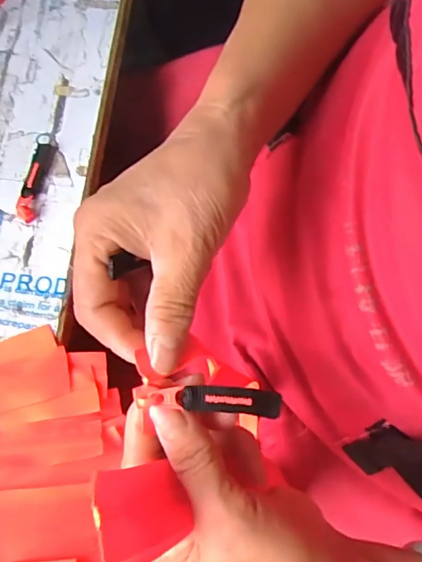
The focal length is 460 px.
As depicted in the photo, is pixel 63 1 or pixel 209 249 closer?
pixel 209 249

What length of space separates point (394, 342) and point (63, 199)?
25.5cm

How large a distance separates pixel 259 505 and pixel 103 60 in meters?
0.363

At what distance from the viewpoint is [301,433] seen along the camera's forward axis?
32.5 centimetres

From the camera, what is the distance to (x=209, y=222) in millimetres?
210

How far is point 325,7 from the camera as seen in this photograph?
0.913 ft

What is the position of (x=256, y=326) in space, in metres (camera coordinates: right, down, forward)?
(0.033, 0.033, 0.341)

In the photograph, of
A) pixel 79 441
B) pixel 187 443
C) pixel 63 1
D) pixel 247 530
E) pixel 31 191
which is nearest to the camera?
pixel 247 530

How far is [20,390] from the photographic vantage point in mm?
298

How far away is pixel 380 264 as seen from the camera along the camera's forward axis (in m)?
0.248

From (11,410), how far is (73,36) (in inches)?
12.37

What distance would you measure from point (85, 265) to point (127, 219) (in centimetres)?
2.9

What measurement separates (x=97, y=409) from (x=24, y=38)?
320 mm

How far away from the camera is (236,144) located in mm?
221

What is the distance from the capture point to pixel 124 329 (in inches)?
8.52

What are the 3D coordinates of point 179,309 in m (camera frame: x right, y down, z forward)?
(-0.014, 0.013, 0.212)

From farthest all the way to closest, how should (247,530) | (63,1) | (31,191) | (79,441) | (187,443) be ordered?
(63,1) > (31,191) > (79,441) > (187,443) > (247,530)

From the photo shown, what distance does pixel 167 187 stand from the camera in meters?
0.210

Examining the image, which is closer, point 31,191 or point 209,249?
point 209,249

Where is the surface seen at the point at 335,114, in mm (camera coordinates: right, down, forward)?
(75, -100, 284)

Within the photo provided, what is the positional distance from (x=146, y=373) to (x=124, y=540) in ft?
0.232

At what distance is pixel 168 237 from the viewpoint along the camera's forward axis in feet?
0.689

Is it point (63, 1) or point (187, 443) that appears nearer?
point (187, 443)
